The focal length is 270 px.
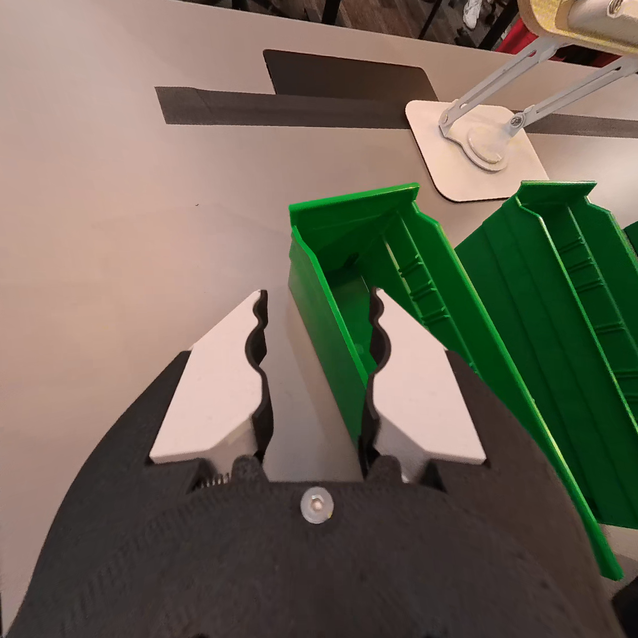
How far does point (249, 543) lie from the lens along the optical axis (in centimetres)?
4.5

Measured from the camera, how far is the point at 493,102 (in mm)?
447

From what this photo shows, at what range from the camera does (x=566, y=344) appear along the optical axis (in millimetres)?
225

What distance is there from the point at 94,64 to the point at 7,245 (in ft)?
0.681

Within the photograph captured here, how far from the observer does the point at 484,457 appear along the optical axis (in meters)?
0.060

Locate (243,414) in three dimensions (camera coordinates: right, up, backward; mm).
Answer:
(-20, -25, -70)

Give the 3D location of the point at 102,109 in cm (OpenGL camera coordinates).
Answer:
(-21.0, 20.3, -25.9)

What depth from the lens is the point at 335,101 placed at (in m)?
0.347

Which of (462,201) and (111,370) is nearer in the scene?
(111,370)

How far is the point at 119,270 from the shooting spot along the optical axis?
225 millimetres

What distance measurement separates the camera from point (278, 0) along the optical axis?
66.00 inches

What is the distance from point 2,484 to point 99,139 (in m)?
0.285

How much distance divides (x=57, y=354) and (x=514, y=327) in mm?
396

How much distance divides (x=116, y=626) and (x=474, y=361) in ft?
0.713

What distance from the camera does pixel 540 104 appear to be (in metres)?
0.380

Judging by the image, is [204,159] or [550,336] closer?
[550,336]

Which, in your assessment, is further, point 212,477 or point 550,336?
point 550,336
